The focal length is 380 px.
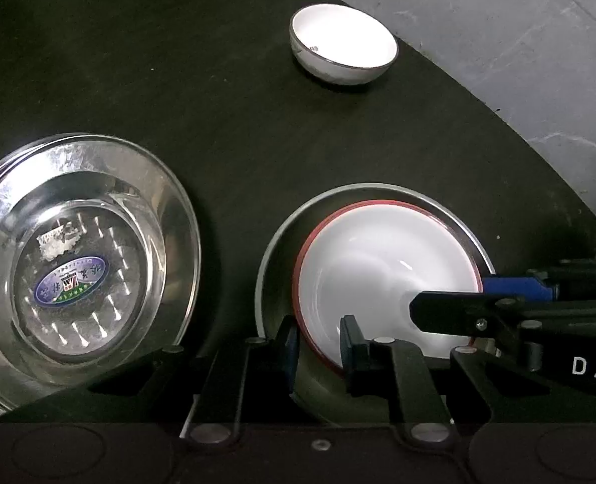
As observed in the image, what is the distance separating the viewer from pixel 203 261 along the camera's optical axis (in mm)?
211

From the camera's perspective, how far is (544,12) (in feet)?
0.704

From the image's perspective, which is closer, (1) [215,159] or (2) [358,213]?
(2) [358,213]

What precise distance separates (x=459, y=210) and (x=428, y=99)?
0.368 feet

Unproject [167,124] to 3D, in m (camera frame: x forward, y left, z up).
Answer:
(0.242, 0.093, 0.081)

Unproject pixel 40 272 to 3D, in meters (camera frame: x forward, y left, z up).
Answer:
(0.178, 0.150, -0.019)

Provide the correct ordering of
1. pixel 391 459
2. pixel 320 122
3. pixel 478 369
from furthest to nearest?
1. pixel 320 122
2. pixel 478 369
3. pixel 391 459

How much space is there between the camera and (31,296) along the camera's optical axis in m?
0.172

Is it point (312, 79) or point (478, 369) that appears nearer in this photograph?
point (478, 369)

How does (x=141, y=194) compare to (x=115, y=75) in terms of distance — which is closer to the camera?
(x=141, y=194)

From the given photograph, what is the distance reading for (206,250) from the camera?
0.214 metres

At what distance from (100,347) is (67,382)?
0.027 metres

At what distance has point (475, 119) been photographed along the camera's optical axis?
0.305 m

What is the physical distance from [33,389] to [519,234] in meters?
0.346

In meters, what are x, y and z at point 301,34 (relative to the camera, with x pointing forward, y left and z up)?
(0.269, 0.000, 0.168)

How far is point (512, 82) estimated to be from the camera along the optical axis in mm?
284

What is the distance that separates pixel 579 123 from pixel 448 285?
237mm

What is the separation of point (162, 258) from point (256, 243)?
59 millimetres

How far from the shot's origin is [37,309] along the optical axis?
171 millimetres

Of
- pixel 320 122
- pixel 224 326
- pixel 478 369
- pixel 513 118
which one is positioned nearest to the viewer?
pixel 478 369

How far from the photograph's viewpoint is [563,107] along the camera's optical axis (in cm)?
26.1

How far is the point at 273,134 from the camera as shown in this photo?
0.832ft

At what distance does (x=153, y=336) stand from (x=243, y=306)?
0.182 ft
